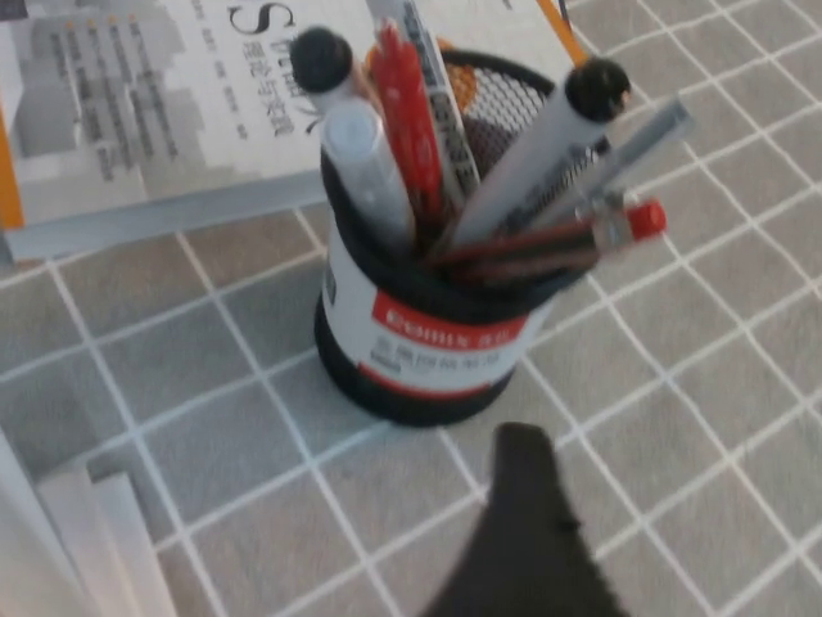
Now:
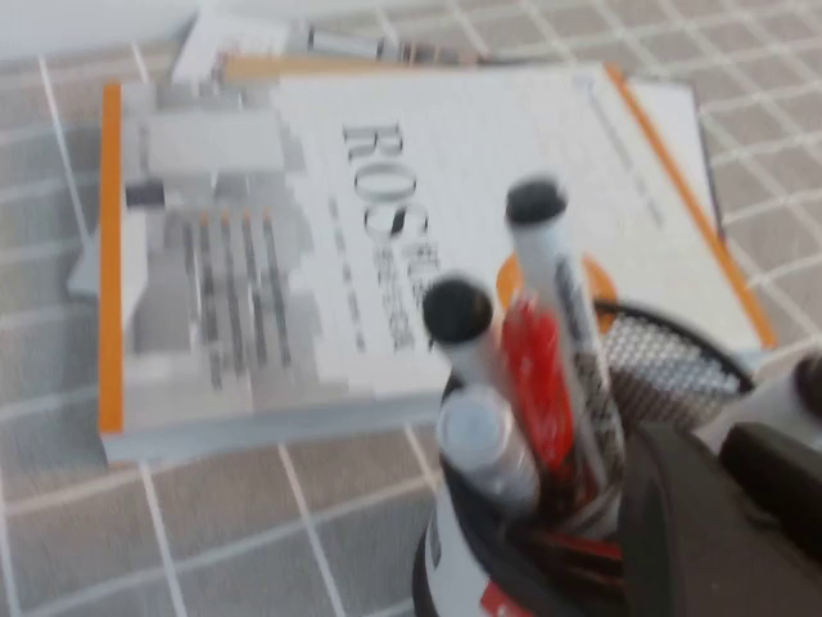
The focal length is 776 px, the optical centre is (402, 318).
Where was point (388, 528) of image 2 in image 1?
[288, 294]
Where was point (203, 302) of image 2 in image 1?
[82, 105]
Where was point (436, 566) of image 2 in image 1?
[332, 303]
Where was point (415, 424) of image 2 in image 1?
[303, 206]
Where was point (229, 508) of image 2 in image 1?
[138, 290]
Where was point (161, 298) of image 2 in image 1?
[38, 104]
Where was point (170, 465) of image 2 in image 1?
[75, 259]
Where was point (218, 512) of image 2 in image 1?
[129, 294]
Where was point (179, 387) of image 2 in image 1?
[71, 183]
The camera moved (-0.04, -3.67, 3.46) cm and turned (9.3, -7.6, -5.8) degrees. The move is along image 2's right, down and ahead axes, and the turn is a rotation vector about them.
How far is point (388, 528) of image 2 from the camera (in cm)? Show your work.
Match in image 1: (288, 294)
Lens distortion: small
Corrected for the turn = (288, 294) rotated by (-9.3, 7.6, 5.8) degrees = (388, 414)
Disparity in y = 414 - 528 = -114 px
Pixels from centre = 414 - 318 = 96 px
Depth = (focal length * move down - pixels from centre * move ahead) / disparity = (776 * (-3.67) - 96 * 3.46) / (-114) = (-2847.92 - 332.16) / (-114) = -3180.08 / (-114) = 27.9 cm
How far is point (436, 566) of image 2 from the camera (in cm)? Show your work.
Match in image 1: (332, 303)
Lens distortion: small
Corrected for the turn = (332, 303) rotated by (-9.3, 7.6, 5.8) degrees = (430, 428)
Disparity in y = 428 - 566 = -138 px
Pixels from centre = 428 - 318 = 110 px
Depth = (focal length * move down - pixels from centre * move ahead) / disparity = (776 * (-3.67) - 110 * 3.46) / (-138) = (-2847.92 - 380.6) / (-138) = -3228.52 / (-138) = 23.4 cm
